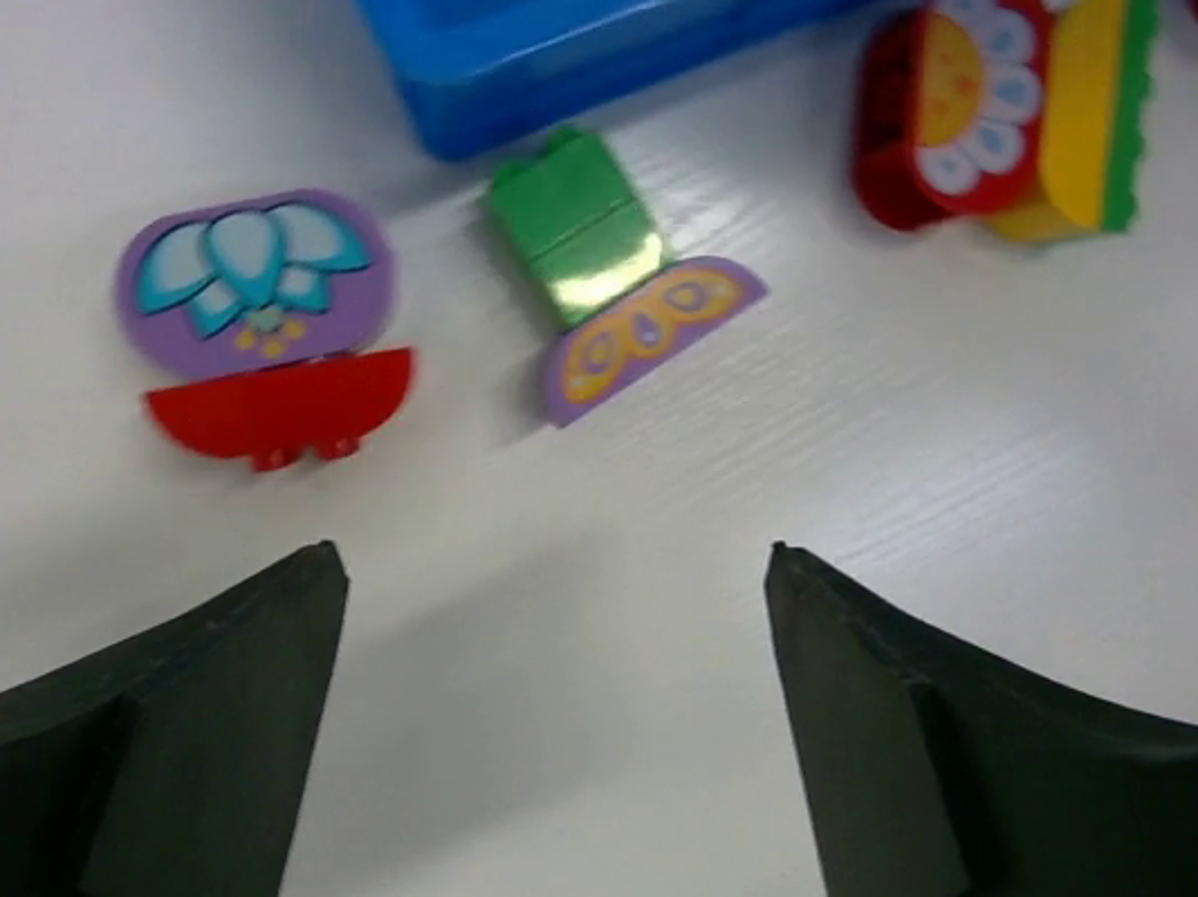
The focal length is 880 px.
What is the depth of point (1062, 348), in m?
0.266
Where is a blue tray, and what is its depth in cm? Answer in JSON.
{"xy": [517, 25], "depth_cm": 15.5}
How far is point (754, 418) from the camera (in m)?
0.254
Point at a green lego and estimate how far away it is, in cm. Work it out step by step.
Position in the image: (586, 238)
Endpoints: (535, 159), (620, 296)
Size in pixels = sqrt((620 - 535)^2 + (296 - 159)^2) = 161 px
True size ≈ 3.8 cm
Distance = focal length * true size / size in pixels = 880 * 3.8 / 161 = 20.8 cm
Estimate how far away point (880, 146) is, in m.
0.238
